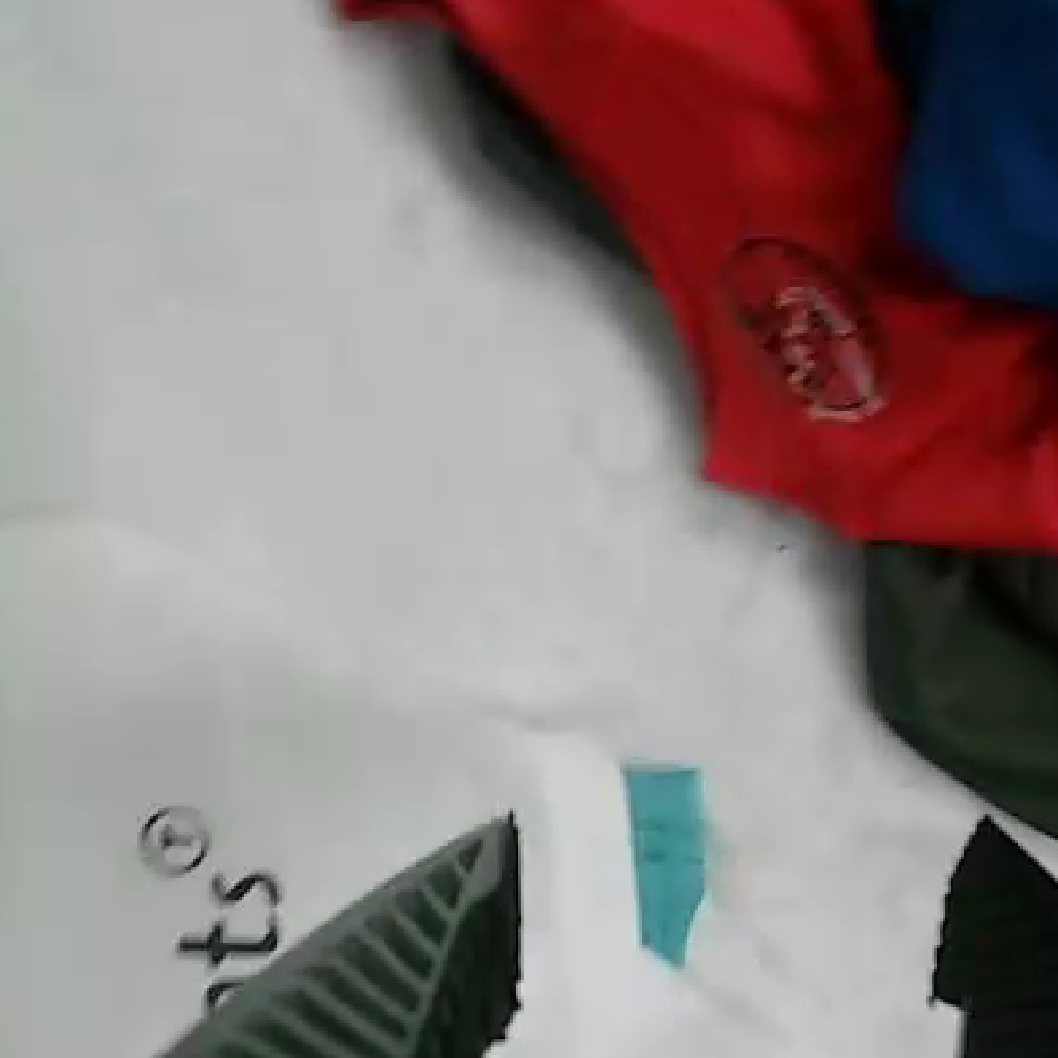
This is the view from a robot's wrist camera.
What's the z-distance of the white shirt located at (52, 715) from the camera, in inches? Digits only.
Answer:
10.7
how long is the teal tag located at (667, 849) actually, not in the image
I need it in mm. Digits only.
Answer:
40
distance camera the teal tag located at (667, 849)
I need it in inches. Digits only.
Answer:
9.4
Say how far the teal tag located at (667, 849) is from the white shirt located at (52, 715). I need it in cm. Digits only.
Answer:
14.2
